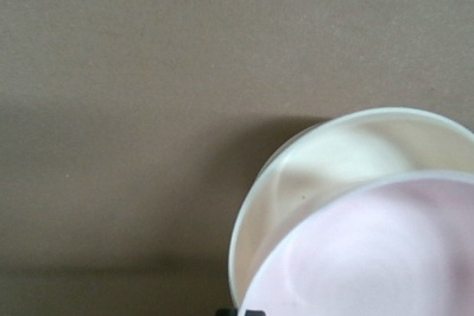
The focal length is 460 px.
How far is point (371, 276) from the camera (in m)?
0.200
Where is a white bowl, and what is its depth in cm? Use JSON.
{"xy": [358, 147], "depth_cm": 21.5}
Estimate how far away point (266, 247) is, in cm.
17.8
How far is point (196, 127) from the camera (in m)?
0.203
